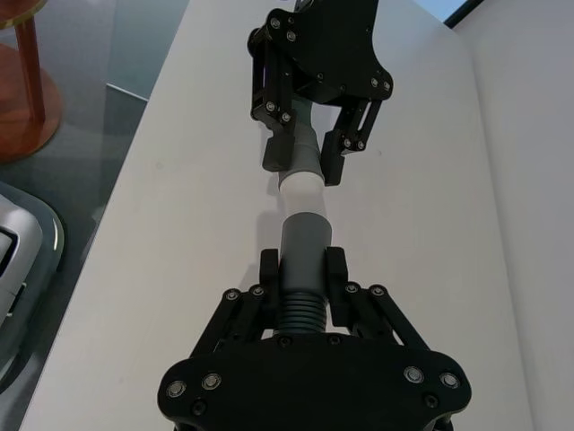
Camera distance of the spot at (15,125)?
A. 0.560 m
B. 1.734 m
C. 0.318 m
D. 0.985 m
D
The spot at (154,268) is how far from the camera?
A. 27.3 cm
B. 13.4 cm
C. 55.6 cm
A
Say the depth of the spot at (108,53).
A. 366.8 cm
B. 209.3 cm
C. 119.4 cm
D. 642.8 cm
C
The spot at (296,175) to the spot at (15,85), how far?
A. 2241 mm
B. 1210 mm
B
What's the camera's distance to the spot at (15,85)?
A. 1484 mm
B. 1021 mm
B
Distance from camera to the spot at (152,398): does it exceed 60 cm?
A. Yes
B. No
B
